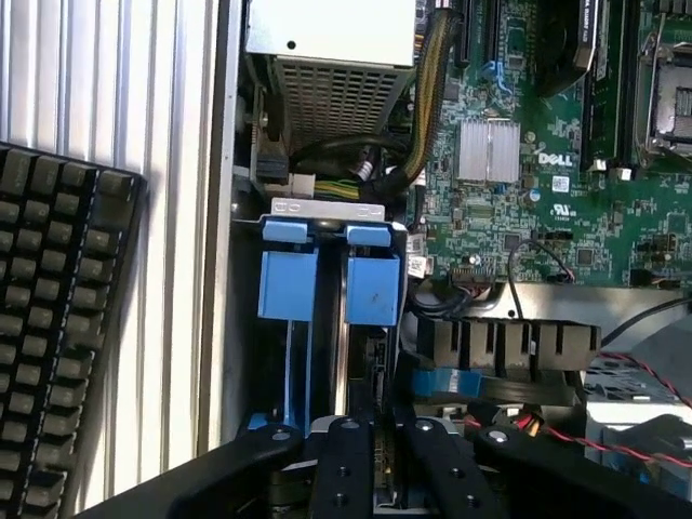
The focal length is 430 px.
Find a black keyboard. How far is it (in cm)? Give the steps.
Pixel: (70, 213)
Endpoints: (72, 161), (72, 486)
Size in the image = 486 - 161 = 325 px
Actual size ≈ 22.7 cm
Distance = focal length × actual size / size in the image = 430 × 22.7 / 325 = 30.0 cm
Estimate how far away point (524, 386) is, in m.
0.23
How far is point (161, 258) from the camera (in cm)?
32.1
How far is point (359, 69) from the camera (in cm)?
16.2
